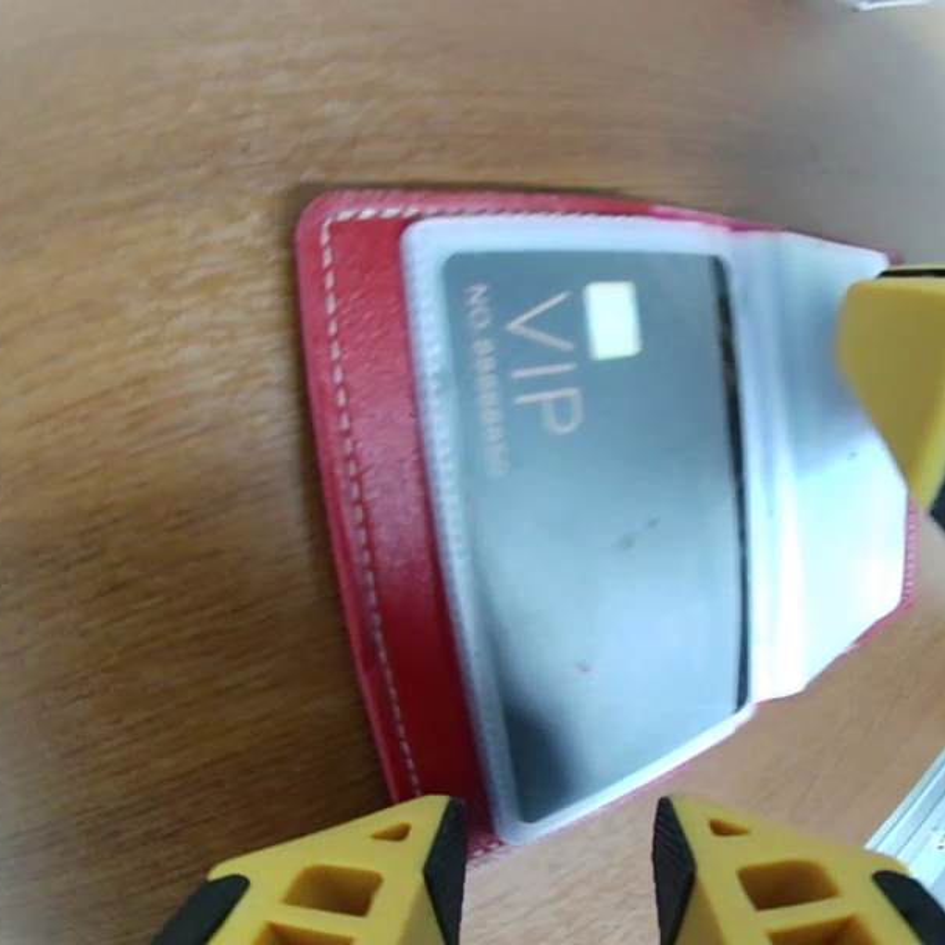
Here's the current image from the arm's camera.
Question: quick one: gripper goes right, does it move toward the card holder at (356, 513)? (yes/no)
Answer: no

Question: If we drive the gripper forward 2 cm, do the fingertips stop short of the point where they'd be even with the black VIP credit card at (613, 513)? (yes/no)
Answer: yes

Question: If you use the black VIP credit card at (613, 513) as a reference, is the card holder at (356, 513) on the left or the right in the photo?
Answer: left

